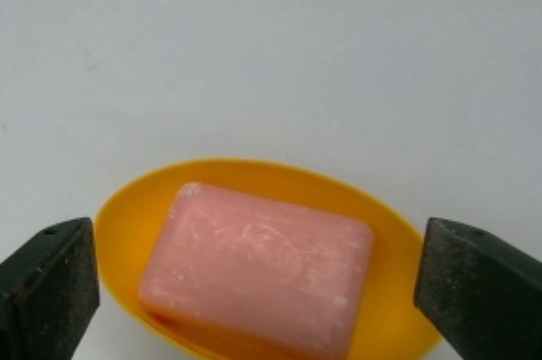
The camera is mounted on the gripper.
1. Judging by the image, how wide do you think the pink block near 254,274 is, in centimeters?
approx. 5.0 cm
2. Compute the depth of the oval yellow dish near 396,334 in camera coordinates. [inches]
approx. 5.3 in
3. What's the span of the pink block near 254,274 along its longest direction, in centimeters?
approx. 7.3 cm
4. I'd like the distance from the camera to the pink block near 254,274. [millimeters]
approx. 140 mm
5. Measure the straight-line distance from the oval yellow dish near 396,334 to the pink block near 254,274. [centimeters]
approx. 5.1 cm
